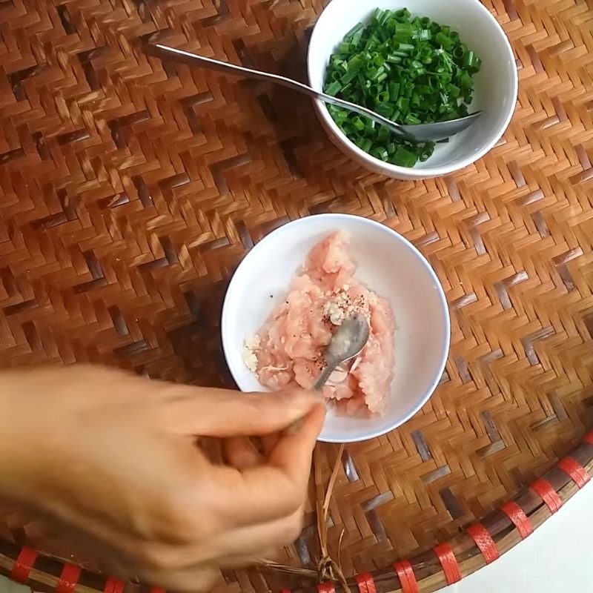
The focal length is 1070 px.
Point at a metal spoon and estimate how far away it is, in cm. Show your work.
Pixel: (307, 90)
Endpoints: (144, 46), (459, 132)
Span in the image = √((459 - 144)² + (132 - 46)²) = 327 px
Real span ≈ 16.3 cm
Distance from the camera = focal length × real span / span in the image = 1070 × 16.3 / 327 = 53.3 cm
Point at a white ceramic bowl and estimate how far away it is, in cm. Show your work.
Pixel: (379, 276)
Endpoints: (246, 259), (444, 359)
Span in the image = √((444 - 246)² + (359 - 259)²) = 222 px
Real span ≈ 11.3 cm
Distance from the camera = focal length × real span / span in the image = 1070 × 11.3 / 222 = 54.5 cm
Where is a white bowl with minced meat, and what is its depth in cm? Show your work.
Pixel: (315, 303)
Endpoints: (242, 263), (439, 379)
Span in the image = √((439 - 242)² + (379 - 263)²) = 229 px
Real span ≈ 11.6 cm
Distance from the camera = focal length × real span / span in the image = 1070 × 11.6 / 229 = 54.2 cm
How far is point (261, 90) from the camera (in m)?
0.552
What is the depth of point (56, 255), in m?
0.544
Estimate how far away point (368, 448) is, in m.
0.542
